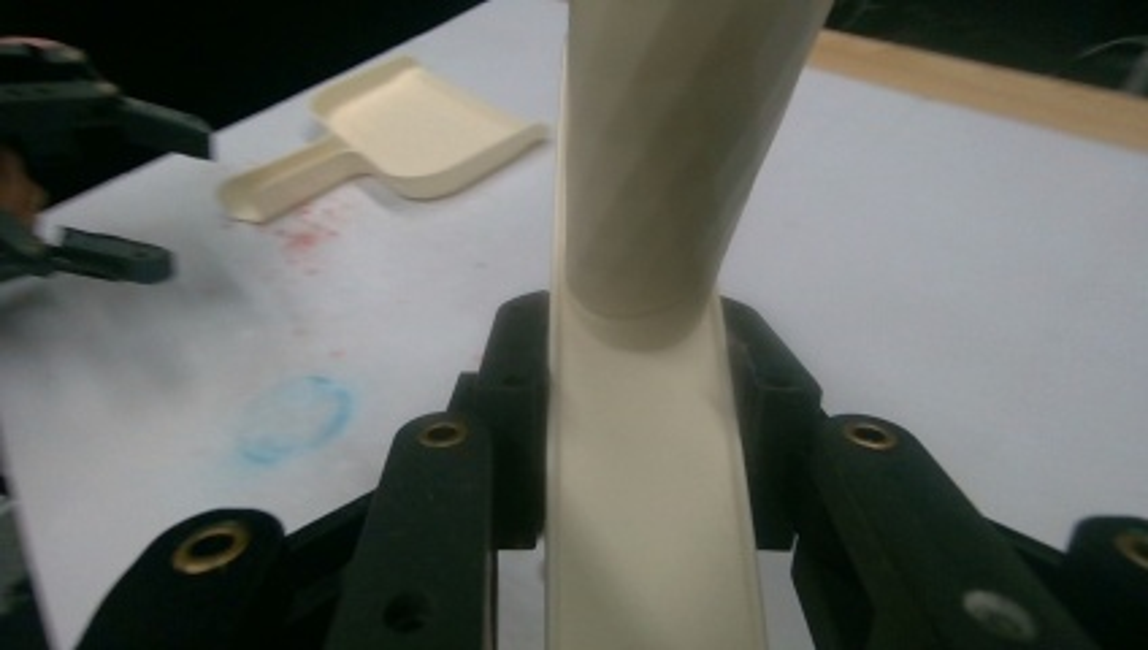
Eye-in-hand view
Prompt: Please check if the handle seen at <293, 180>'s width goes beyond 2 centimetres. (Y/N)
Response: Y

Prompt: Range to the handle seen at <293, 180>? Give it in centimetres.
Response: 36.0 centimetres

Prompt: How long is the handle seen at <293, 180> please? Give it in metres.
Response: 0.086 metres

